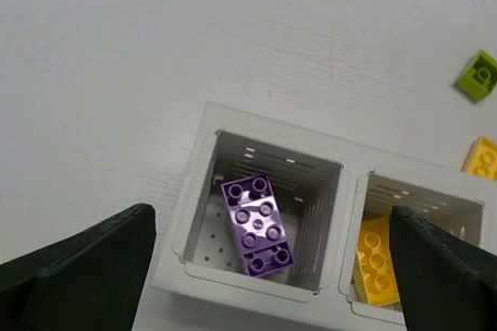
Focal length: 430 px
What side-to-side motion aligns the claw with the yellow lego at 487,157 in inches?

7.9 right

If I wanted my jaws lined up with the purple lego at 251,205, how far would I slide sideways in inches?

0.7 left

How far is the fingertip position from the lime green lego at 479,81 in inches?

13.6

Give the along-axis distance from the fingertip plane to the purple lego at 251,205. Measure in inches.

3.0

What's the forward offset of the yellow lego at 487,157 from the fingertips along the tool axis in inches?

7.4

